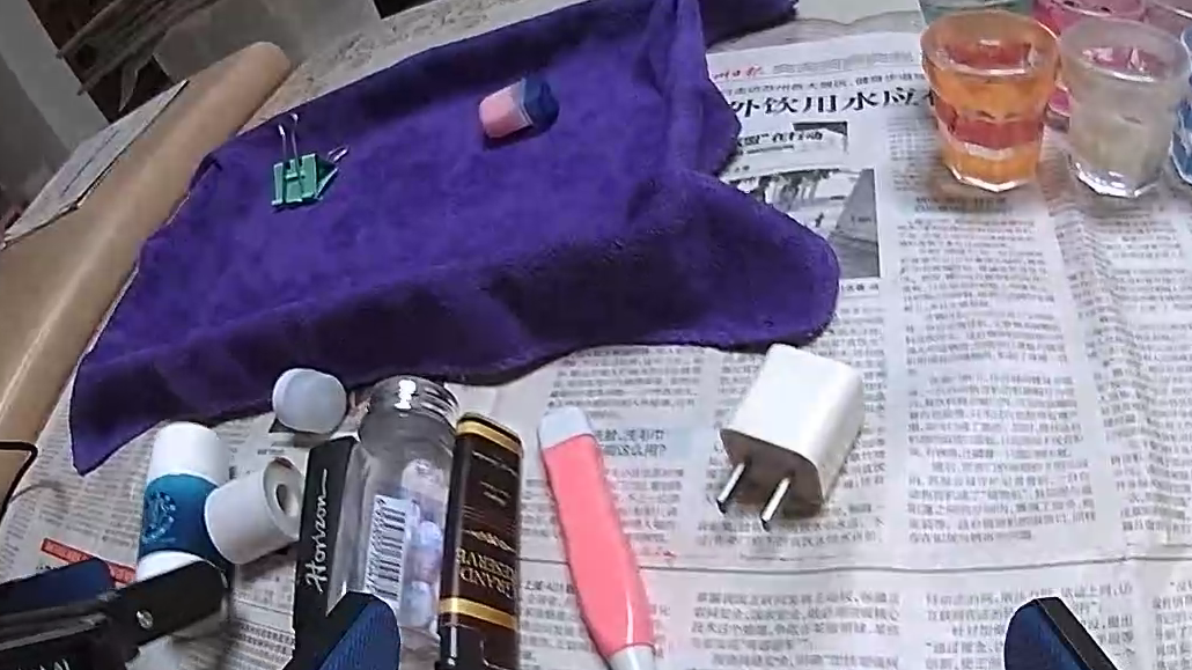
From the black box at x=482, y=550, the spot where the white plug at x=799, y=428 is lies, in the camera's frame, 79 mm right, 32 mm up and 11 mm back.
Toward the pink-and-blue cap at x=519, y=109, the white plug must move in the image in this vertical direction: up.
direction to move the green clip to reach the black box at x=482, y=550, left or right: right
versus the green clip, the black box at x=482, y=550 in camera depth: closer
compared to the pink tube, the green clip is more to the left in this shot.
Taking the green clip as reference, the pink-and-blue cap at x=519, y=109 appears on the right side in the photo.
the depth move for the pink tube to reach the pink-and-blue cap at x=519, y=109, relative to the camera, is farther
